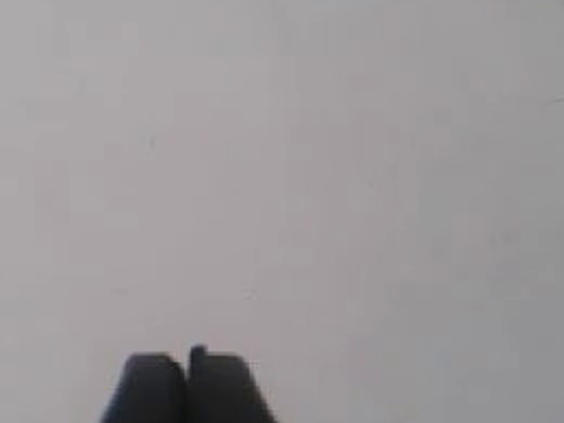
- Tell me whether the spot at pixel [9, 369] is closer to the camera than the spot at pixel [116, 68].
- Yep.
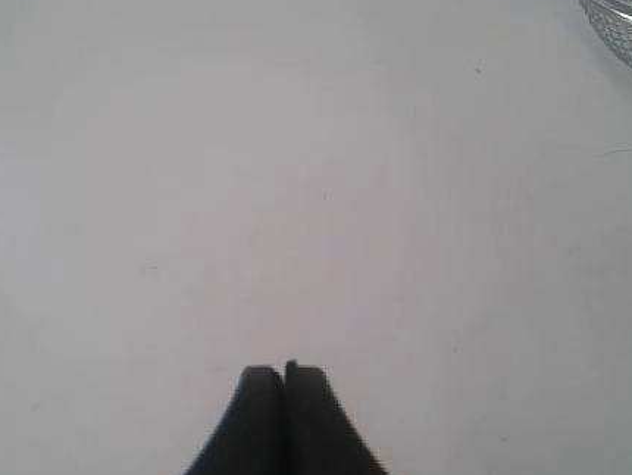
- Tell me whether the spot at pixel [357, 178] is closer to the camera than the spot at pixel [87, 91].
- Yep.
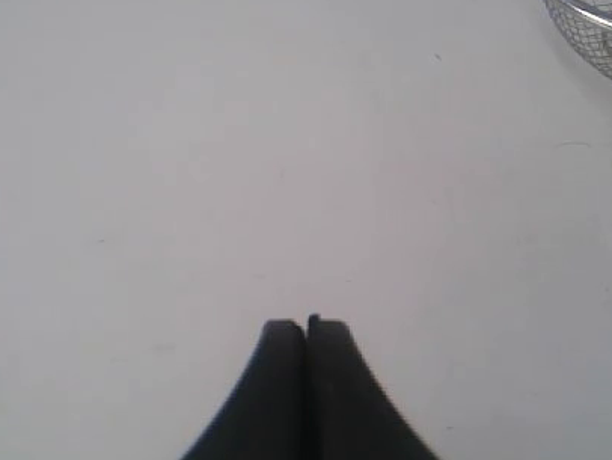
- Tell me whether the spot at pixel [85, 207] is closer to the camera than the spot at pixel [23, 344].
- Nope.
